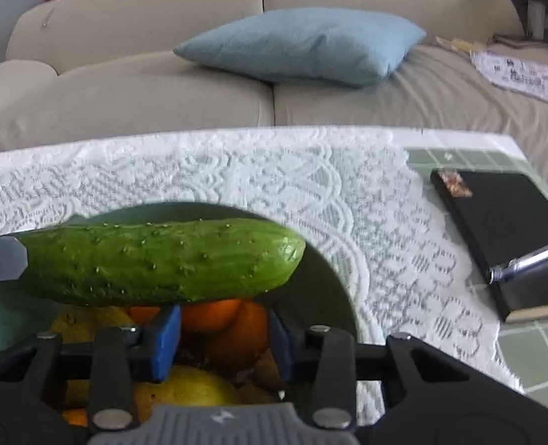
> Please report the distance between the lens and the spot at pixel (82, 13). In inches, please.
From the viewpoint of this photo, the spot at pixel (82, 13) is 40.7in away.
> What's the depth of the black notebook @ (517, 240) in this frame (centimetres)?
The range from the camera to the black notebook @ (517, 240) is 29.3cm.
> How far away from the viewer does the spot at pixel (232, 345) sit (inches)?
The spot at pixel (232, 345) appears at a camera distance of 7.2in.
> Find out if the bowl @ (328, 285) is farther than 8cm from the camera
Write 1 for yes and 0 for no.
1
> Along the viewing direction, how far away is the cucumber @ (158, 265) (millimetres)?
The camera sees the cucumber @ (158, 265) at a depth of 129mm.
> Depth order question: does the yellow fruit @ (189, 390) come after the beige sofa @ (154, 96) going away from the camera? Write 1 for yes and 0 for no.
0
